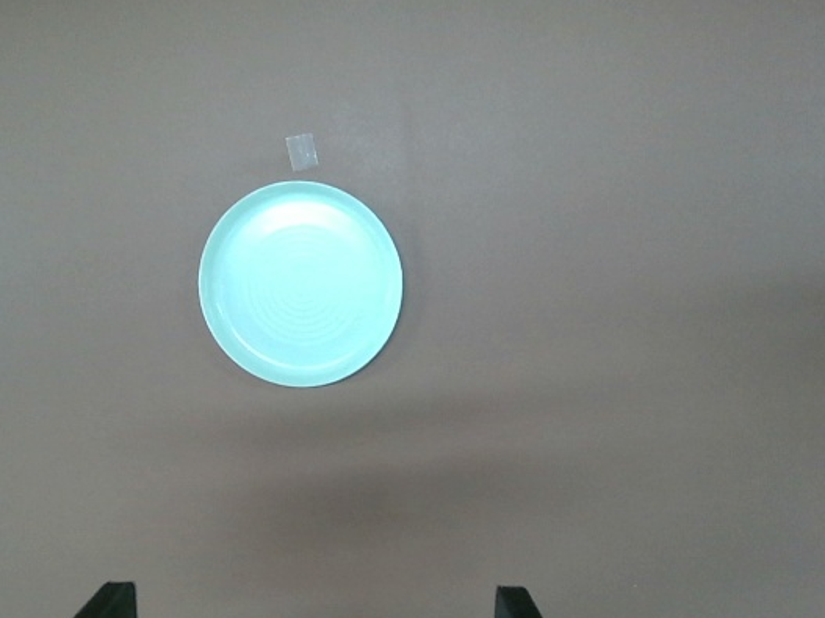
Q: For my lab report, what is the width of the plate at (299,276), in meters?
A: 0.184 meters or so.
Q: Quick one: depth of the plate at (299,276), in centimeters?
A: I'd estimate 55.8 centimeters.
